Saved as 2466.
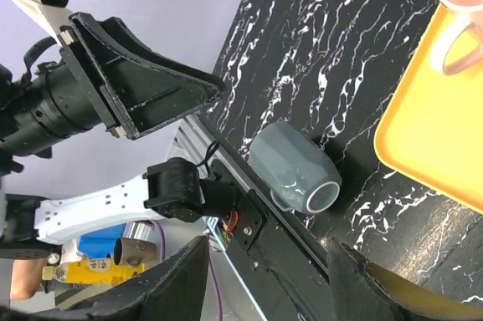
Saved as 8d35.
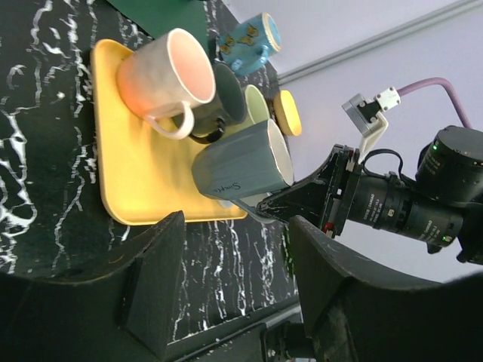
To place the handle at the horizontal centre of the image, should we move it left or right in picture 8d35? Right
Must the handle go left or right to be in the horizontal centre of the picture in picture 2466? Left
